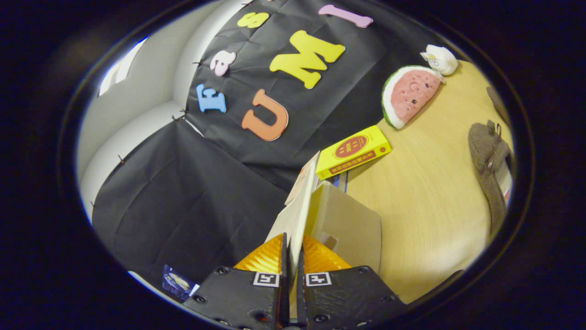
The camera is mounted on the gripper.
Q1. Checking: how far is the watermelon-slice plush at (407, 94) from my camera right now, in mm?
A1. 294 millimetres

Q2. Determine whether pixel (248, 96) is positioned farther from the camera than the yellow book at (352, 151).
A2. yes

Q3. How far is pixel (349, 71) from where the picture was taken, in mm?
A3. 545 millimetres

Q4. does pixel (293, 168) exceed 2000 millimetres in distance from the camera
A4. no

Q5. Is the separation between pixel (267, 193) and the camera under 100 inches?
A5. yes

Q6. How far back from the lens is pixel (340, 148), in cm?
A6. 54.2 centimetres

